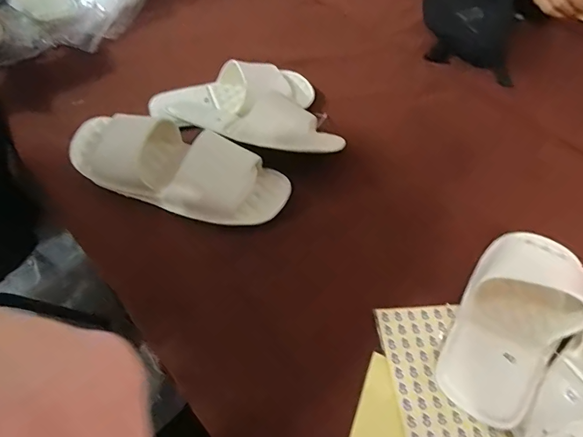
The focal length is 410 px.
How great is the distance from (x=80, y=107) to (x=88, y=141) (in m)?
0.128

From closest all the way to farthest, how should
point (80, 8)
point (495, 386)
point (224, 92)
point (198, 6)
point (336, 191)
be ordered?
point (495, 386)
point (336, 191)
point (224, 92)
point (80, 8)
point (198, 6)

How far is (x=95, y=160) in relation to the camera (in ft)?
1.570

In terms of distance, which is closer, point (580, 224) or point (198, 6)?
point (580, 224)

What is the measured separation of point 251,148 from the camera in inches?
19.50

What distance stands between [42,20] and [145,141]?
35.9 centimetres

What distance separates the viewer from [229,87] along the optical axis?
2.018 ft

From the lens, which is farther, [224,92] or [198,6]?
[198,6]

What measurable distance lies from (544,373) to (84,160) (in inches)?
21.08

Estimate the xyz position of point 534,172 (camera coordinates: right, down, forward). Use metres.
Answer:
(0.340, -0.065, 0.594)

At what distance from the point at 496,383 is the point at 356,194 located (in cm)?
26.9

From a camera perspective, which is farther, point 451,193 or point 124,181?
point 451,193

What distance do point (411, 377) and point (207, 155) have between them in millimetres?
310

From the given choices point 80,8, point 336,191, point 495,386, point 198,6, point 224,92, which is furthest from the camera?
point 198,6

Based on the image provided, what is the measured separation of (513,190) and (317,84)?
317 millimetres

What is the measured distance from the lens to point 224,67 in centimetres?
59.9

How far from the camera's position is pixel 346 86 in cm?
64.9

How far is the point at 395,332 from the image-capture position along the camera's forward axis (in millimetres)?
417

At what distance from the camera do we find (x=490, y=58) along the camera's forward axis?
69.7 centimetres

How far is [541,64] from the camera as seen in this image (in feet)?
2.499

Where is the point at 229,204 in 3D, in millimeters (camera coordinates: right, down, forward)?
(-72, -16, 464)

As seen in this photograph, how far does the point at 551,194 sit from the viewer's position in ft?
1.889

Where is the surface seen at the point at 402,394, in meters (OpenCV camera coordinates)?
(0.102, 0.162, 0.384)
